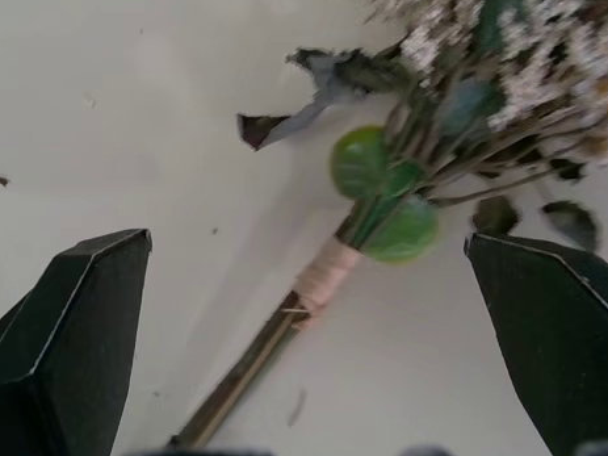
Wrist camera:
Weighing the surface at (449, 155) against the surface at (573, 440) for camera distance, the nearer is the surface at (573, 440).
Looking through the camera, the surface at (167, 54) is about 19.8 cm away.
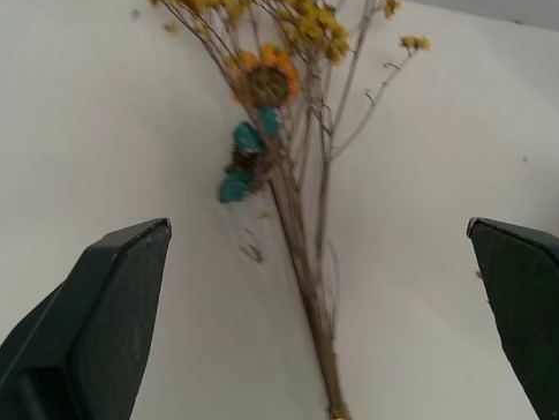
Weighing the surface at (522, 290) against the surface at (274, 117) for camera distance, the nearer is the surface at (522, 290).
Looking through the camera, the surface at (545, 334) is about 7.7 cm away.
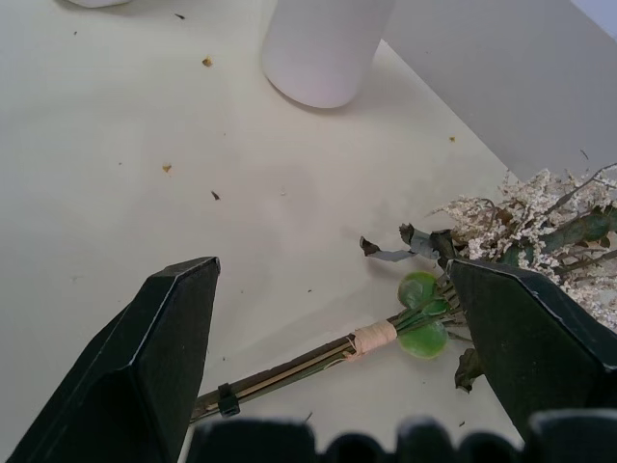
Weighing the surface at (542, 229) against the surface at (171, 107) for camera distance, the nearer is the surface at (542, 229).
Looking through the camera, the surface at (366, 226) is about 26.5 cm away.
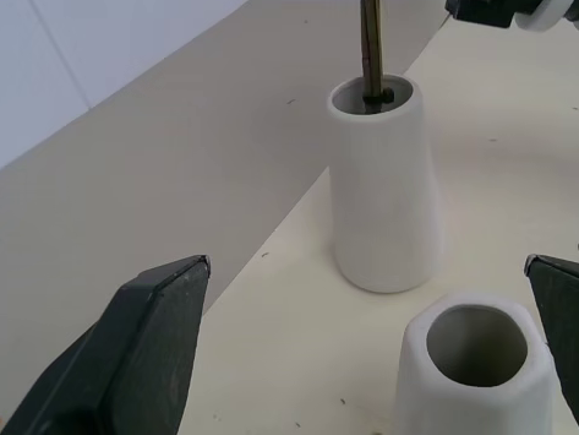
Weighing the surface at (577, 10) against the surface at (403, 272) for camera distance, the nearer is the surface at (577, 10).
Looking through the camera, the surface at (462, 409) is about 13.3 cm away.
